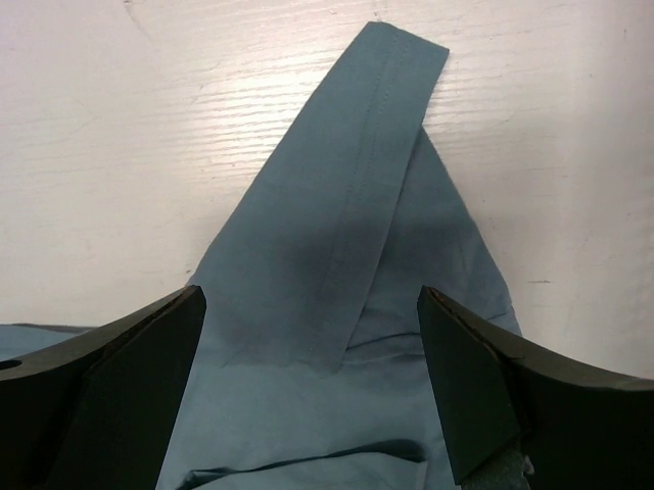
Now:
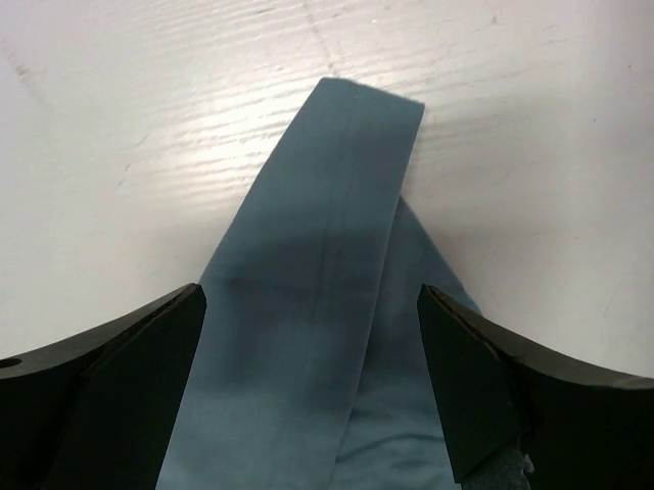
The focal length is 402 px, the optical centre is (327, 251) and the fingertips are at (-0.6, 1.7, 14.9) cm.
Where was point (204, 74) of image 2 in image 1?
[273, 14]
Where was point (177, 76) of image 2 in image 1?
[250, 14]
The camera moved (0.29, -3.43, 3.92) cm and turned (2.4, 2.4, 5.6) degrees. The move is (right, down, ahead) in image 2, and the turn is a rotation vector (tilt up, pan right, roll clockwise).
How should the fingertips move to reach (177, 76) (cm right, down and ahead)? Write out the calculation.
Same point in image 1: (250, 14)
Lens distortion: small
With the camera's turn undone = (250, 14) rotated by (-2.4, -2.4, -5.6) degrees = (213, 43)
Shift in x = 213 − 177 = 36 px
Pixels from centre = 213 − 327 = -114 px
Depth = (focal length × move right − pixels from centre × move ahead) / shift = (402 × 0.29 − (-114) × 3.92) / 36 = (116.58 − (-446.88)) / 36 = 563.46 / 36 = 15.7 cm
Right of the camera = (x − centre x) × depth / focal length = (177 − 327) × 15.7 / 402 = -5.9 cm
Down from the camera = (y − centre y) × depth / focal length = (76 − 251) × 15.7 / 402 = -6.8 cm
Offset = (right, down, depth) − fingertips = (-5.9, -6.8, 15.7) − (-0.6, 1.7, 14.9) = (-5.3, -8.5, 0.8) cm
Between the fingers? no
